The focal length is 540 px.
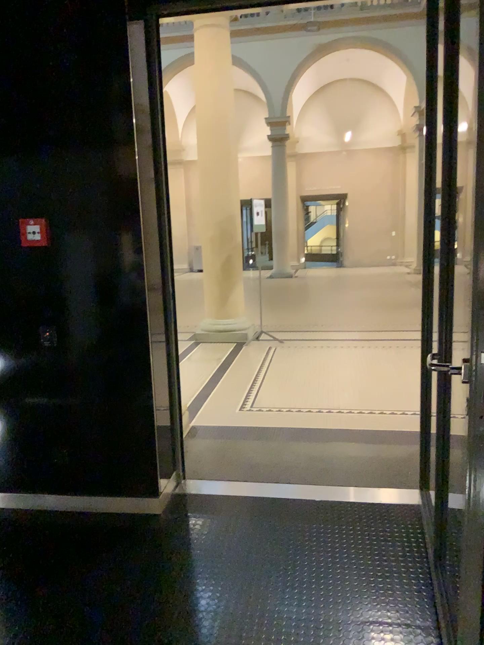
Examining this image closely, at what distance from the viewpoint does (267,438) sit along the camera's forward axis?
12.1 ft

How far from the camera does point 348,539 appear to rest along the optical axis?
247 centimetres

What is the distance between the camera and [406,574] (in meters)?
2.23

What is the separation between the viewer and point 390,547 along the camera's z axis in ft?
7.87

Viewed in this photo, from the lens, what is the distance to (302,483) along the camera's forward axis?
9.82 ft

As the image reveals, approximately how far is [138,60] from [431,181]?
4.69ft

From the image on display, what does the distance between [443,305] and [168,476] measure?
1.79 metres

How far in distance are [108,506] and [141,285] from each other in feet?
3.86

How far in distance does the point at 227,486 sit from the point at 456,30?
7.83 feet

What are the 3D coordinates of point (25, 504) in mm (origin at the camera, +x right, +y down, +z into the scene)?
(-1135, 992, 2822)

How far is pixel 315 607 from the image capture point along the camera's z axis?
82.3 inches

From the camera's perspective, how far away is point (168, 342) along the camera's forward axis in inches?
112

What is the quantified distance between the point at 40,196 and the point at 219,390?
2575 millimetres

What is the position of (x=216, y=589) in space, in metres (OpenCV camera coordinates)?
(-0.10, 1.13, 2.21)

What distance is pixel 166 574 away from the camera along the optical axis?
7.57ft

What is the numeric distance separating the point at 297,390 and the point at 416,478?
5.70 feet

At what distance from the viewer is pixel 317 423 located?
12.8ft

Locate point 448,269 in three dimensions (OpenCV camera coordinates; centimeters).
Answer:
(76, -17, 196)
